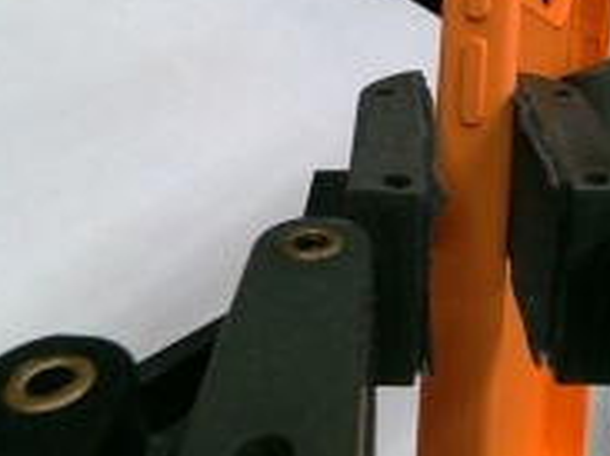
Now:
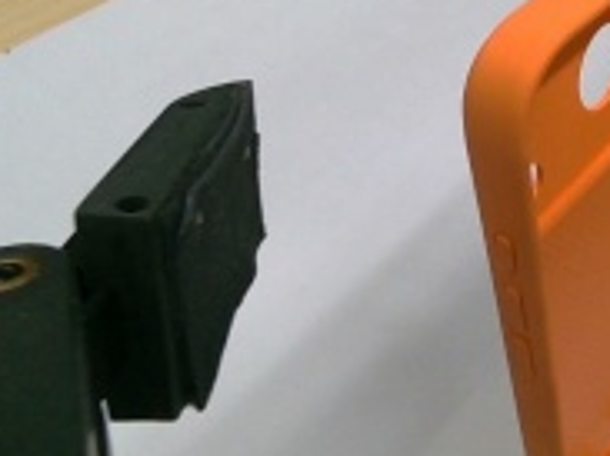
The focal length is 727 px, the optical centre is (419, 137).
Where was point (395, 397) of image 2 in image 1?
out of view
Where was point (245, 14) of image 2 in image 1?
[14, 29]
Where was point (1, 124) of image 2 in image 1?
out of view
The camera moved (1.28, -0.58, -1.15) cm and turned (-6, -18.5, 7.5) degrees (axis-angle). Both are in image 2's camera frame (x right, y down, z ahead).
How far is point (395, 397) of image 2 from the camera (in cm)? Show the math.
Same point in image 1: out of view, so can't triangulate
Depth by eye ≈ 26.9 cm
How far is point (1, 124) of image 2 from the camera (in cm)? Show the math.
Same point in image 1: out of view, so can't triangulate
Depth by eye ≈ 36.2 cm
